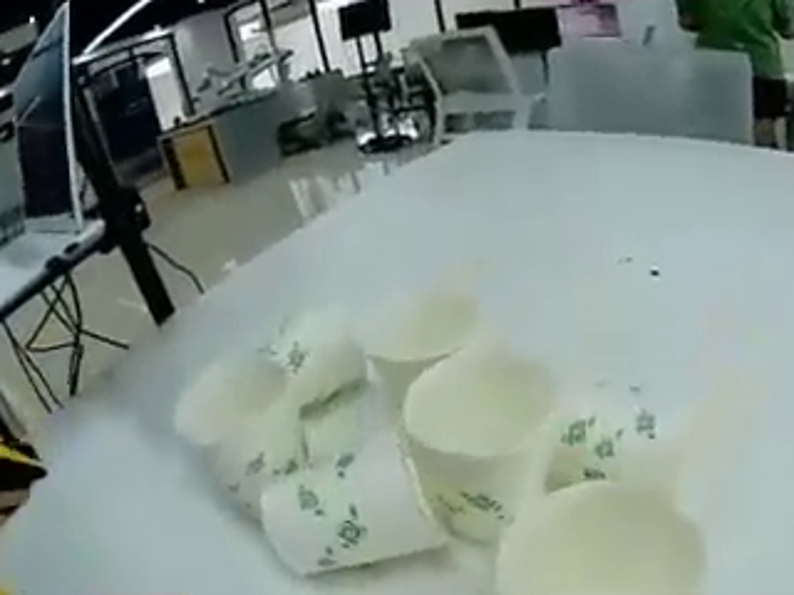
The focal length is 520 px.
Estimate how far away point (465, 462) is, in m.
0.219
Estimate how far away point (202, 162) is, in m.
4.100
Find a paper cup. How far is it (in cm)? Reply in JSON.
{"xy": [480, 412], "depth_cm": 24.2}
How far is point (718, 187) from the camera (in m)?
0.638
